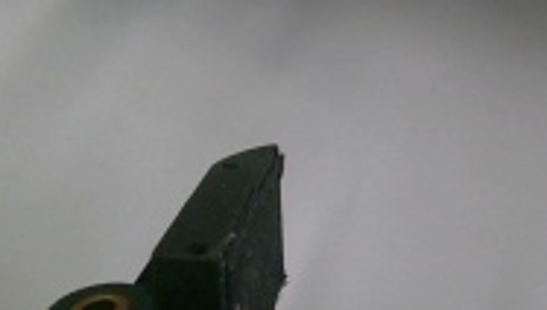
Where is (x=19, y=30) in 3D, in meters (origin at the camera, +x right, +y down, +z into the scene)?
(-0.074, -0.037, 0.203)

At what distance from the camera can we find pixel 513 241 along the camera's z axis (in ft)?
0.648

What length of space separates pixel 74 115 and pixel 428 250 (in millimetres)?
111

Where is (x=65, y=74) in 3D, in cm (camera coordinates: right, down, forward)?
(-6.0, -2.3, 19.8)

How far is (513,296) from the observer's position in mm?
187

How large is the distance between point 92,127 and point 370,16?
10.7cm

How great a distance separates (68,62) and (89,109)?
17 mm

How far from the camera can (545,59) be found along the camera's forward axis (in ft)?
0.794

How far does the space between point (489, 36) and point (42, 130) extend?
16.3cm

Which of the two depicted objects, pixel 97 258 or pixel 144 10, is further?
pixel 144 10

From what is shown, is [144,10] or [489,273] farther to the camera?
[144,10]

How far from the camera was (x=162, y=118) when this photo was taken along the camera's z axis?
0.197 meters

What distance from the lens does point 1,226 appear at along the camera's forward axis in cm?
17.2

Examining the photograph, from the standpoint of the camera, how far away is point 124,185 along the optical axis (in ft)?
0.602

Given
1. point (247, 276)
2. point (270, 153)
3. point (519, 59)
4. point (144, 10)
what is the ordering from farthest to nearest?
1. point (519, 59)
2. point (144, 10)
3. point (270, 153)
4. point (247, 276)

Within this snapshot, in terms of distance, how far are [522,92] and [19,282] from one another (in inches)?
7.04

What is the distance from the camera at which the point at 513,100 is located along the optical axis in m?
0.228

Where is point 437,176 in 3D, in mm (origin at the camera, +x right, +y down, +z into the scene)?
(55, 7, 205)

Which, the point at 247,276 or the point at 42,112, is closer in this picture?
the point at 247,276

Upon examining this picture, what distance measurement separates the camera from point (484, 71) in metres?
0.233

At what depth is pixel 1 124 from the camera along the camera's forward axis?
186mm

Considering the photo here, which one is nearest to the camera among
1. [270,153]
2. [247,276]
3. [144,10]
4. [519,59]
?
[247,276]

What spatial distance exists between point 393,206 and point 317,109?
0.041 meters
